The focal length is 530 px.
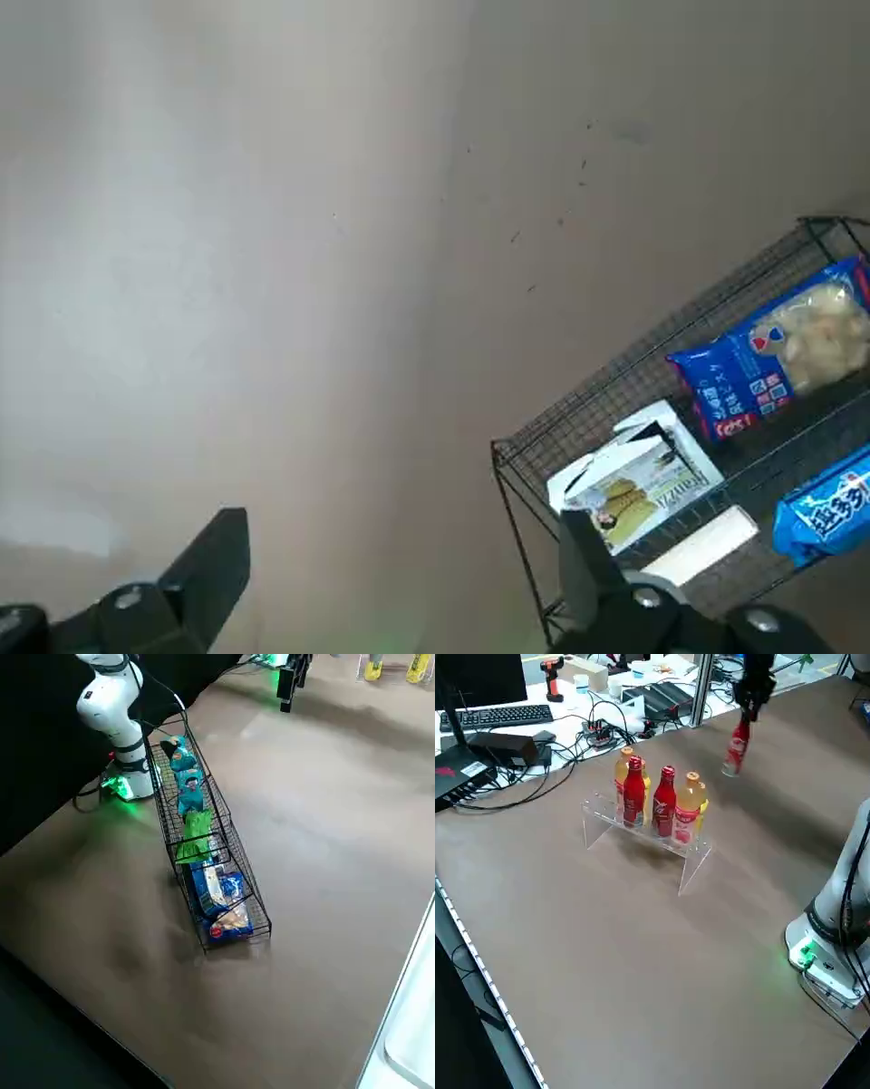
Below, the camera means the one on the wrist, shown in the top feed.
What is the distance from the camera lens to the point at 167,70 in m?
0.542

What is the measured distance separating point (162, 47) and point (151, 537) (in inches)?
22.28

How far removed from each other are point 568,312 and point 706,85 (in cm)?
25.7

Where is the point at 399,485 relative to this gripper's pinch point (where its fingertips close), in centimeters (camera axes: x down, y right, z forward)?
(12.5, -3.4, 45.6)

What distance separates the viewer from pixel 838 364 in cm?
51.0

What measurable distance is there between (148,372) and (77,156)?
0.248m

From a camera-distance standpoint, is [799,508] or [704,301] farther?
[704,301]

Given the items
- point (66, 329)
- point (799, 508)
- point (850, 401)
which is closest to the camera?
point (799, 508)

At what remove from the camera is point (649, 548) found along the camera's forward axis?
1.798 feet

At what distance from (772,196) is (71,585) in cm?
94.2

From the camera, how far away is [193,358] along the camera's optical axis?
601 mm

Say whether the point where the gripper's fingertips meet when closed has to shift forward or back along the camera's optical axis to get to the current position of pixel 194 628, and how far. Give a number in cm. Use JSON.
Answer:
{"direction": "back", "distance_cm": 4.8}

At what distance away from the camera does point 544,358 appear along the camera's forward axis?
22.51 inches

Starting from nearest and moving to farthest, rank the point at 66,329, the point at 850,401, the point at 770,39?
the point at 770,39, the point at 850,401, the point at 66,329

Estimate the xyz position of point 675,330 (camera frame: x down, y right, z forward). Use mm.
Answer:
(1, 252, 554)

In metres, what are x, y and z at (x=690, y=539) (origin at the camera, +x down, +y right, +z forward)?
(0.159, 0.193, 0.398)

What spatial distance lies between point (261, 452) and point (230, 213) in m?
0.276

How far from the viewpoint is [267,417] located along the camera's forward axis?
60.9 centimetres

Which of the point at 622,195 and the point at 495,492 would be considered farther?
the point at 495,492

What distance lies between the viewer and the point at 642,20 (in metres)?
0.502

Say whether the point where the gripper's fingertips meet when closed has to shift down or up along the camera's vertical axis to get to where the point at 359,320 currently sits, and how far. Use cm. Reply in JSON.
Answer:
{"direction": "up", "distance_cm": 6.5}

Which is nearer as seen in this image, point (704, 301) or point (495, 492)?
point (704, 301)

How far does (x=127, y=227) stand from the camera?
57.8cm

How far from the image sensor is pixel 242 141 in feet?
1.807

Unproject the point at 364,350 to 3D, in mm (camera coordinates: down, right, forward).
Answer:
(24, -81, 585)

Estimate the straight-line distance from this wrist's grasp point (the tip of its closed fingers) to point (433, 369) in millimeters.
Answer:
428

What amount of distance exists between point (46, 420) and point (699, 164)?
790 millimetres
